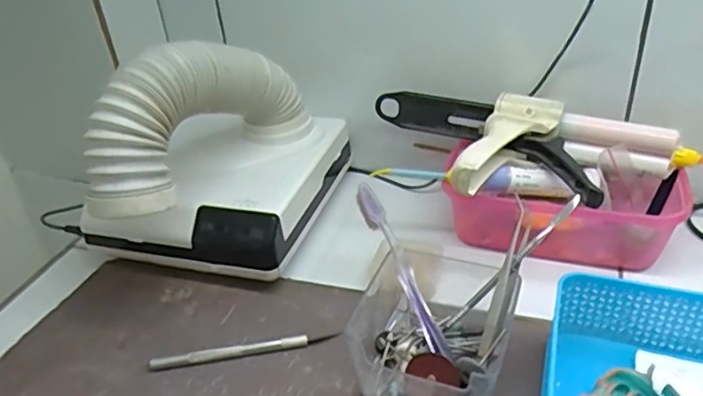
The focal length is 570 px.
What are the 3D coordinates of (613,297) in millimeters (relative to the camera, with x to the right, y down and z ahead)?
(174, 66, 378)

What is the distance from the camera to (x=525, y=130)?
0.467m

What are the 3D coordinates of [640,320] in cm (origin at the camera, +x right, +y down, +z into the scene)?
(19.4, 8.2, 38.2)

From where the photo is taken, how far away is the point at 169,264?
486mm

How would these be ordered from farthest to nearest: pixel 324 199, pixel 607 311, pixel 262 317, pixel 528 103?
pixel 324 199 → pixel 528 103 → pixel 262 317 → pixel 607 311

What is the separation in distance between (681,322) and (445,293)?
166 millimetres

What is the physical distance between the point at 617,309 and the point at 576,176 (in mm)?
101

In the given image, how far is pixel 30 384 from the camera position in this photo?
1.352 ft

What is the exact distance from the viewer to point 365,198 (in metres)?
0.432

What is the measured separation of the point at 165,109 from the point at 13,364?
231 mm

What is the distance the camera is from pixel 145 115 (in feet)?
1.282

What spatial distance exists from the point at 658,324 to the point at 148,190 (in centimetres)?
35.8

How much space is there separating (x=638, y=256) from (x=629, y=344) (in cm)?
10.2

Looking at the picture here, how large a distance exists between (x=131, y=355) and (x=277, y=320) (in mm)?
112

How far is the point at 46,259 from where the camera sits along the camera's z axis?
1.755 feet

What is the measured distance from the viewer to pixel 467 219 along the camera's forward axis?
494mm

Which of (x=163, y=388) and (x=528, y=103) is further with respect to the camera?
(x=528, y=103)

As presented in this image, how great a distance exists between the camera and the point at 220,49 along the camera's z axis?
45.8 cm

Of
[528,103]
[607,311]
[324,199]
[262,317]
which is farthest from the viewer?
[324,199]

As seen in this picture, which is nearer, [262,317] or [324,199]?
[262,317]

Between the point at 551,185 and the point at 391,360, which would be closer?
the point at 391,360

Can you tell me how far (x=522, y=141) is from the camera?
0.487m

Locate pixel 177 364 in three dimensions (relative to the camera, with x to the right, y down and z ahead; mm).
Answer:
(-127, 121, 414)
